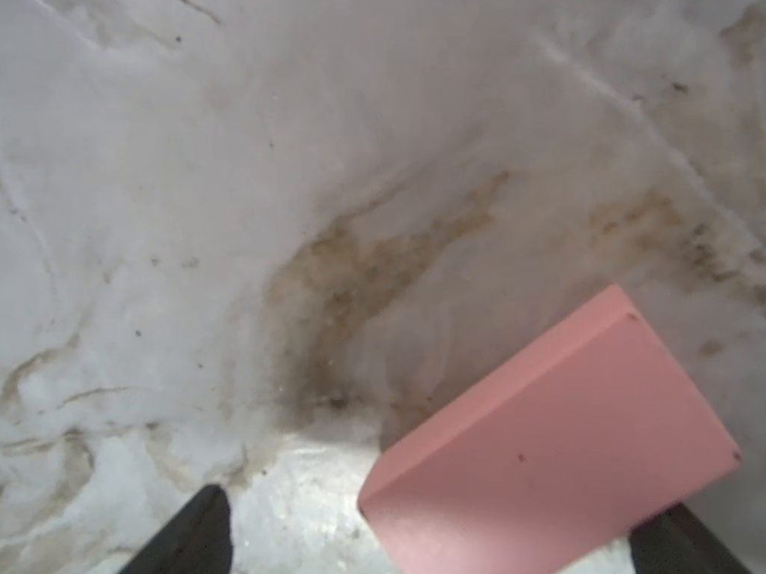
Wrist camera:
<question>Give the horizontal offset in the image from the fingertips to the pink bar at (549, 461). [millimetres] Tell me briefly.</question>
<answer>Close to 21 millimeters right.</answer>
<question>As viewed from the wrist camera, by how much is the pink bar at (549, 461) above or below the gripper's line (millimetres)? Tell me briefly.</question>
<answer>16 millimeters up in the tool frame.</answer>
